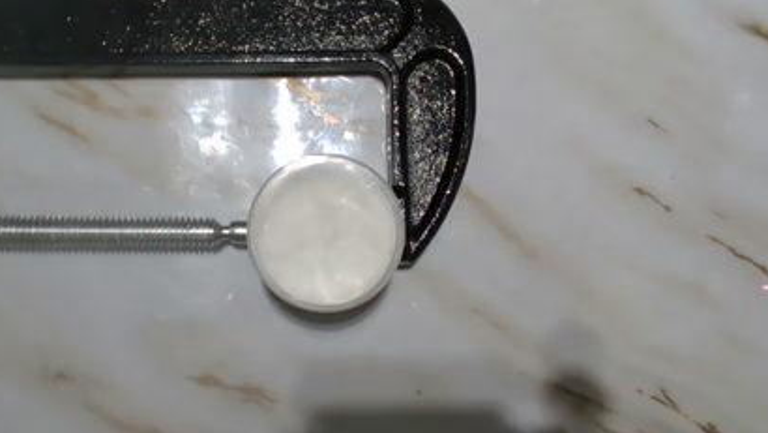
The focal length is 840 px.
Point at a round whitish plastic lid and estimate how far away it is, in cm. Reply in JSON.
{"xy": [328, 218], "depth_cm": 35.1}
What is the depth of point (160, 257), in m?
0.42
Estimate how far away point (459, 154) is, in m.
0.41
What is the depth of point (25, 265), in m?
0.42
